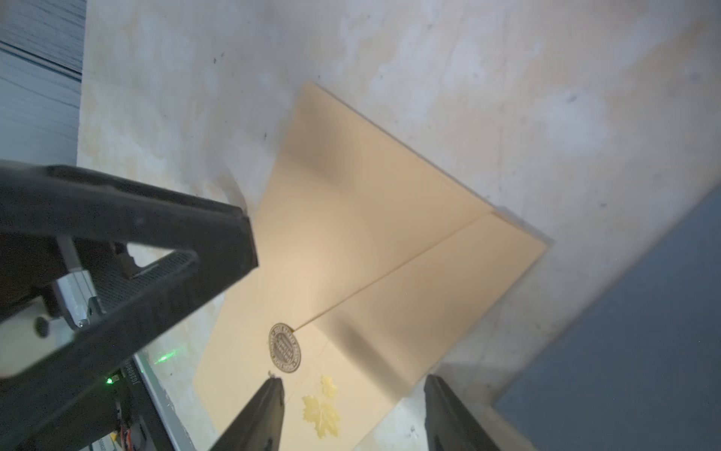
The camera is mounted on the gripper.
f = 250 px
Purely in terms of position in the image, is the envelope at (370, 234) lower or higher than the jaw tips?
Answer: In the image, the envelope at (370, 234) appears higher than the jaw tips.
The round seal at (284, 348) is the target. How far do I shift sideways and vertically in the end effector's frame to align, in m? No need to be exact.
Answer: It's 0.04 metres to the left and 0.02 metres down.
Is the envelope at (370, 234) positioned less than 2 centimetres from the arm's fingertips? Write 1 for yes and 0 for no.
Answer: 0
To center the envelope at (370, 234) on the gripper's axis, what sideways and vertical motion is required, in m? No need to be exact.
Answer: The sideways and vertical offset from the gripper's axis to the envelope at (370, 234) is 0.01 metres to the right and 0.04 metres up.
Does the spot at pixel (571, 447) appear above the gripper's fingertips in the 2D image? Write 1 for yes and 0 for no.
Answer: 0.
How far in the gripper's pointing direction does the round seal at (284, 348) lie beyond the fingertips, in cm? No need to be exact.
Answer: It's 3 centimetres.
